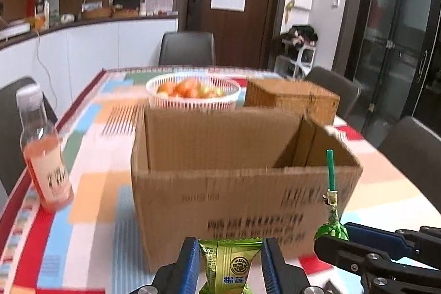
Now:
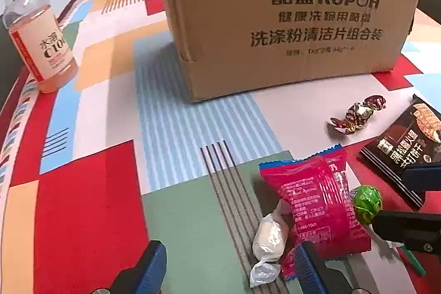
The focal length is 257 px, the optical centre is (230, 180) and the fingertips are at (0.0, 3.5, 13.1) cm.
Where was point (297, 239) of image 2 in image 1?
out of view
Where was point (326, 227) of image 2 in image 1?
out of view
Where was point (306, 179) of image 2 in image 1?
out of view
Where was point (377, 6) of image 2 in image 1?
[301, 220]
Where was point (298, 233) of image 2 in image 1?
out of view
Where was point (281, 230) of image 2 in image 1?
out of view
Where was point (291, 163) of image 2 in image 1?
out of view
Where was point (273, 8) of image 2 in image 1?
[209, 232]
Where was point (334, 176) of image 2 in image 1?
out of view
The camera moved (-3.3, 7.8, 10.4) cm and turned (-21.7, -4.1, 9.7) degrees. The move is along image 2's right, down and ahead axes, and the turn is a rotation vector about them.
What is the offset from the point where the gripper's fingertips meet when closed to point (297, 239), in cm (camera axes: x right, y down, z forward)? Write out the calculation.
Match in image 1: out of view, so can't triangulate
Depth ≈ 13.3 cm
Right of the camera ≈ 3.6 cm
Down from the camera ≈ 3.2 cm
Offset = (right, down, depth) − fingertips = (3.6, 3.2, 13.3) − (0.0, 3.5, 13.1) = (3.6, -0.3, 0.2) cm
If I closed now, would that point be between the fingertips? maybe
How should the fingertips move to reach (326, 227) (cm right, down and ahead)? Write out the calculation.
Match in image 1: out of view, so can't triangulate
Depth ≈ 12.7 cm
Right of the camera ≈ 5.0 cm
Down from the camera ≈ 2.4 cm
Offset = (right, down, depth) − fingertips = (5.0, 2.4, 12.7) − (0.0, 3.5, 13.1) = (5.0, -1.1, -0.4) cm
If I closed now, would that point be between the fingertips? no
